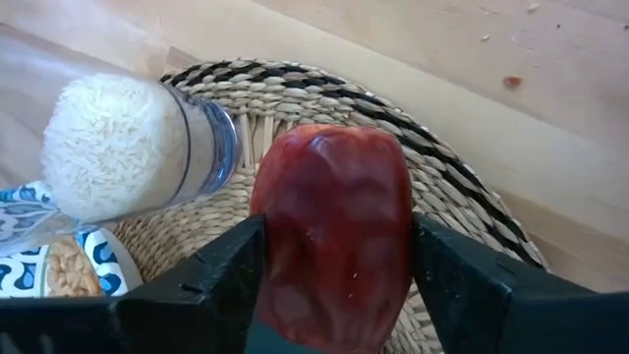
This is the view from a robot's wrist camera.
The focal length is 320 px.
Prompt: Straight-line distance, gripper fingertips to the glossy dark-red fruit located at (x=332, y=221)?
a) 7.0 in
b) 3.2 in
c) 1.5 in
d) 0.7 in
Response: d) 0.7 in

